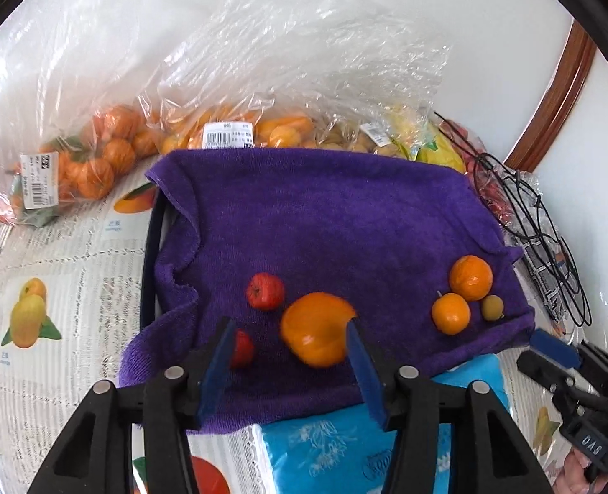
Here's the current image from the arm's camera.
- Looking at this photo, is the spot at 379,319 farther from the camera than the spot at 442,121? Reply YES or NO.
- NO
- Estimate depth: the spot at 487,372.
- About 11.3 cm
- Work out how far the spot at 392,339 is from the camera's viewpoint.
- About 17.6 cm
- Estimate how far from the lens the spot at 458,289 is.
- About 19.8 cm
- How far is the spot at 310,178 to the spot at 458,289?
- About 17.3 cm
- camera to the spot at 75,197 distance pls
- About 17.4 cm
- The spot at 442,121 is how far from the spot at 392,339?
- About 36.3 cm
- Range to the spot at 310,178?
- About 24.6 cm
